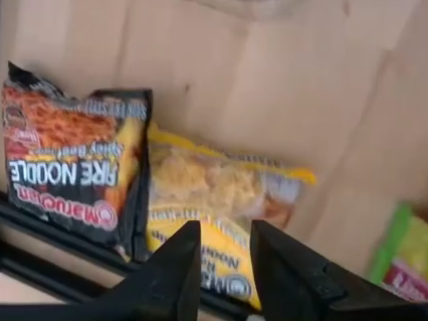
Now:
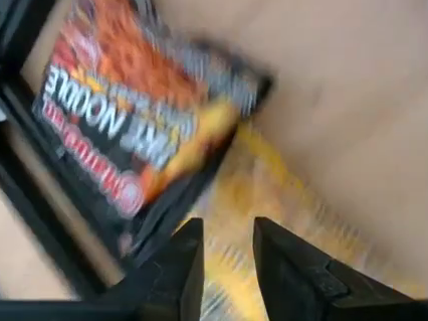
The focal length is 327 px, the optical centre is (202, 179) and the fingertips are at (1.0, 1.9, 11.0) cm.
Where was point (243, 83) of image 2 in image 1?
[133, 103]
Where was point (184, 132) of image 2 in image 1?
[117, 154]
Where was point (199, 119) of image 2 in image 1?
[121, 140]
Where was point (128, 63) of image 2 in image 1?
[60, 131]
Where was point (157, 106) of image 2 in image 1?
[92, 148]
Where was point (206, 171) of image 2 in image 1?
[144, 170]
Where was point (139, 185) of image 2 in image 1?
[108, 205]
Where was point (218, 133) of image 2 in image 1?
[136, 143]
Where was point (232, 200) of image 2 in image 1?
[169, 179]
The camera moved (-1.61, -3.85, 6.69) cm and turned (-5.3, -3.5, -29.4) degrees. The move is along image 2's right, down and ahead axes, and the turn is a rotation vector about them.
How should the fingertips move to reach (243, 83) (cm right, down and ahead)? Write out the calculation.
Match in image 1: (133, 103)
Lens distortion: small
Corrected for the turn = (133, 103) rotated by (5.3, 3.5, 29.4) degrees = (206, 52)
Parallax in x = 206 - 243 = -37 px
Pixels from centre = 206 - 202 = 4 px
Depth = (focal length × move right - pixels from centre × move ahead) / parallax = (327 × (-1.61) - 4 × 6.69) / (-37) = (-526.47 - 26.76) / (-37) = -553.23 / (-37) = 15.0 cm
Right of the camera = (x - centre x) × depth / focal length = (243 - 202) × 15.0 / 327 = 1.9 cm
Down from the camera = (y - centre y) × depth / focal length = (83 - 179) × 15.0 / 327 = -4.4 cm
Offset = (right, down, depth) - fingertips = (1.9, -4.4, 15.0) - (1.0, 1.9, 11.0) = (0.9, -6.3, 4.0) cm
Between the fingers? no
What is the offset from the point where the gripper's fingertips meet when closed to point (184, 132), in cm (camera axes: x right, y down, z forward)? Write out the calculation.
Match in image 1: (117, 154)
Lens distortion: small
Corrected for the turn = (117, 154) rotated by (5.3, 3.5, 29.4) degrees = (167, 91)
Parallax in y = 91 - 132 = -41 px
Pixels from centre = 91 - 179 = -88 px
Depth = (focal length × move down - pixels from centre × move ahead) / parallax = (327 × (-3.85) - (-88) × 6.69) / (-41) = (-1258.95 - (-588.72)) / (-41) = -670.23 / (-41) = 16.3 cm
Right of the camera = (x - centre x) × depth / focal length = (184 - 202) × 16.3 / 327 = -0.9 cm
Down from the camera = (y - centre y) × depth / focal length = (132 - 179) × 16.3 / 327 = -2.3 cm
Offset = (right, down, depth) - fingertips = (-0.9, -2.3, 16.3) - (1.0, 1.9, 11.0) = (-1.9, -4.2, 5.3) cm
Between the fingers? no
